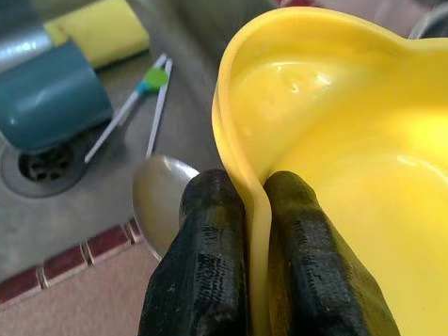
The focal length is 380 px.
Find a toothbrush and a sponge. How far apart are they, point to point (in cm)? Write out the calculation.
Toothbrush: pixel (154, 80), depth ≈ 40.3 cm
Sponge: pixel (99, 29), depth ≈ 40.3 cm
Offset across the image ≈ 8.1 cm
Depth offset = 40.3 − 40.3 = 0.0 cm
Distance = √(offset across the image² + depth offset²) = √(8.1² + 0.0²) = 8.1 cm
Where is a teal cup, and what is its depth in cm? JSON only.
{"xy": [42, 96], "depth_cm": 31.4}
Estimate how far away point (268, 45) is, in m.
0.104
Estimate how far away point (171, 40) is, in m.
0.423
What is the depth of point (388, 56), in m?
0.109
